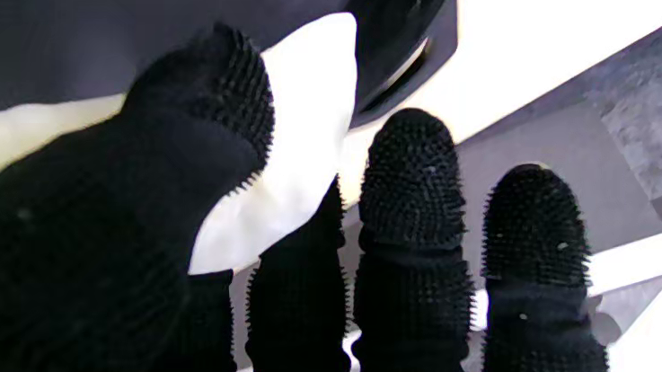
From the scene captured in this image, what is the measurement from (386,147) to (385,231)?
0.060 feet

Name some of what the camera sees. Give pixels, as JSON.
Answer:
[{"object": "dumpling", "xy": [286, 150]}]

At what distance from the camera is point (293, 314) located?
11.8 cm

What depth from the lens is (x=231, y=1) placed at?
18.1cm

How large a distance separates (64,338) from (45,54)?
0.152m

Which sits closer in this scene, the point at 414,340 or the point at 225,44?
the point at 225,44

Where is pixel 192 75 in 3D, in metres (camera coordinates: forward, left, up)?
(0.072, 0.021, 0.017)

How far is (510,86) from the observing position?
380 millimetres

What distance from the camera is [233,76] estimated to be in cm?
7.5

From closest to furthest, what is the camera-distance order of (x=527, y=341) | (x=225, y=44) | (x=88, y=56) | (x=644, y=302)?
(x=225, y=44)
(x=527, y=341)
(x=88, y=56)
(x=644, y=302)

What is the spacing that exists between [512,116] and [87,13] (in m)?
0.344

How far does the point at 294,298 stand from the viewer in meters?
0.119

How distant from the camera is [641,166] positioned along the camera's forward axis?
381 mm

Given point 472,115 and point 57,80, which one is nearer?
point 57,80

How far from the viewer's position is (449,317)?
0.112m

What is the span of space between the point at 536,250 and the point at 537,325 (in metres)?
0.017

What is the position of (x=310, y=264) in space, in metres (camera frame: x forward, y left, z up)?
(0.121, 0.005, -0.019)

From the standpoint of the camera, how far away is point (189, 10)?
6.93 inches
